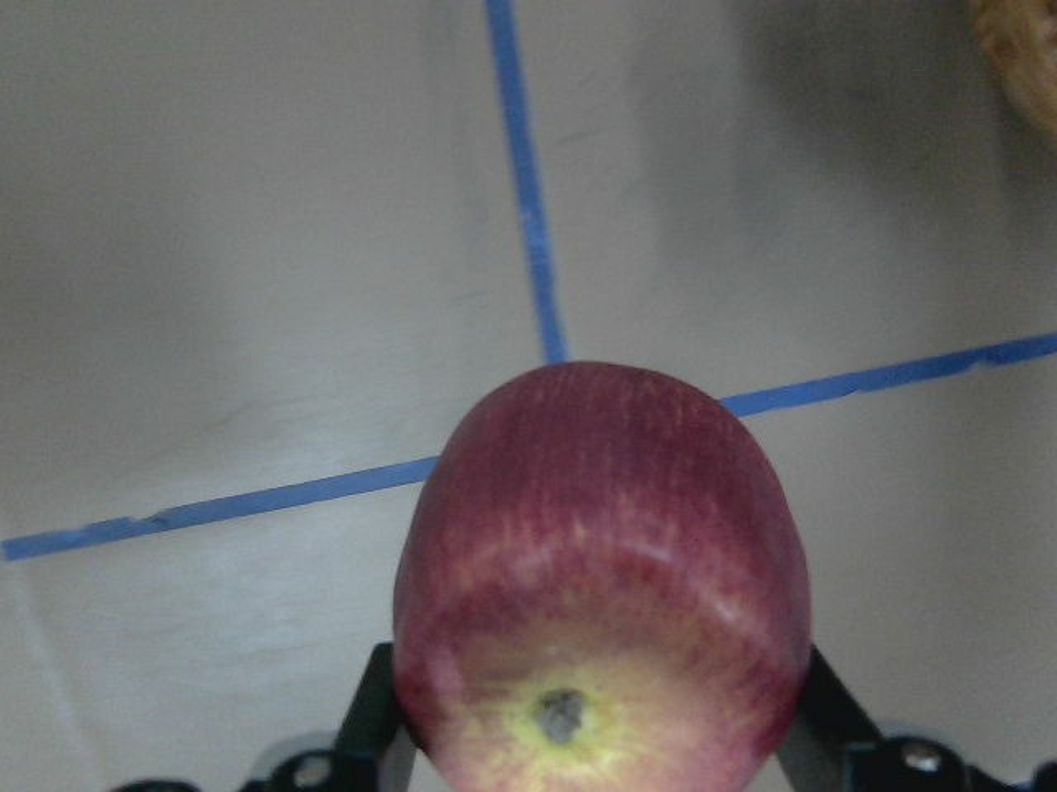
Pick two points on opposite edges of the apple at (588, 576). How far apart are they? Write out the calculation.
True size ~ 7.7 cm
Endpoints: (397, 576), (806, 576)
Size in the image = 806 - 397 = 409 px
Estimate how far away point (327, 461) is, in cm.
31.8
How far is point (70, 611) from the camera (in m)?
0.33
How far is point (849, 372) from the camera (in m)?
0.32
